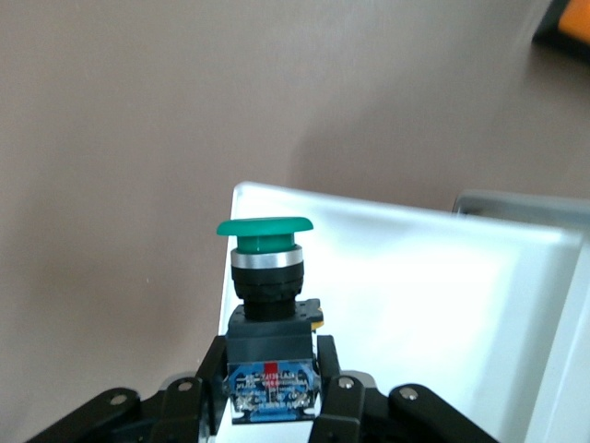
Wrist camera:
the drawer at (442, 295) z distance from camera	0.279 meters
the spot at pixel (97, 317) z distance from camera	0.349 meters
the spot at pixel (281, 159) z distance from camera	0.318 meters
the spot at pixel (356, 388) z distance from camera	0.113 meters
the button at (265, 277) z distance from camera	0.133 meters
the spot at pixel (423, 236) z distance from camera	0.275 meters
